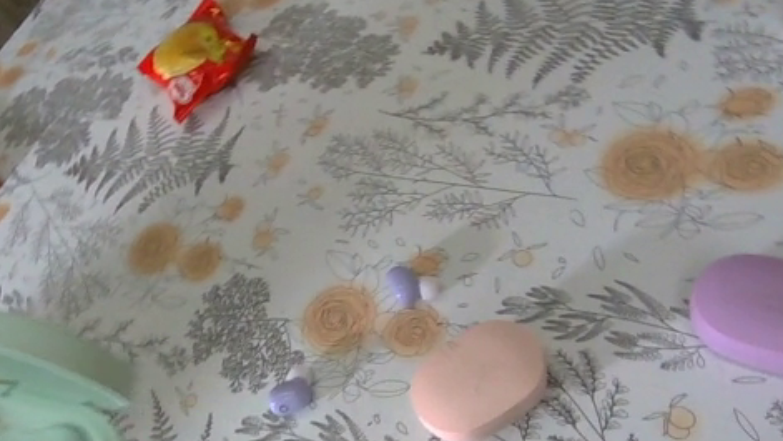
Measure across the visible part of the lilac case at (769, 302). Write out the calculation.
Physical span ≈ 4.3 cm
Endpoints: (758, 369), (777, 259)
Span in pixels = √((777 − 758)² + (369 − 259)²) = 112 px
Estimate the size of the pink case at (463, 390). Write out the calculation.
Physical span ≈ 5.9 cm
Endpoints: (420, 417), (541, 344)
Span in pixels = √((541 − 420)² + (417 − 344)²) = 141 px
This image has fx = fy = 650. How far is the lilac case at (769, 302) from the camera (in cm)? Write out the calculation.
Depth = focal length × physical span / span in pixels = 650 × 4.3 / 112 = 25.0 cm
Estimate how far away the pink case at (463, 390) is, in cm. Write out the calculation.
Depth = focal length × physical span / span in pixels = 650 × 5.9 / 141 = 27.2 cm
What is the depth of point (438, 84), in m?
0.40
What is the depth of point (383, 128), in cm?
40.2
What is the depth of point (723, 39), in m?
0.34
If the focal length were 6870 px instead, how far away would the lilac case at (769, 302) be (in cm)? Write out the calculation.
Depth = focal length × physical span / span in pixels = 6870 × 4.3 / 112 = 263.8 cm
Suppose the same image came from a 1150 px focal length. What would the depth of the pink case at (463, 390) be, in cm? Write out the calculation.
Depth = focal length × physical span / span in pixels = 1150 × 5.9 / 141 = 48.1 cm
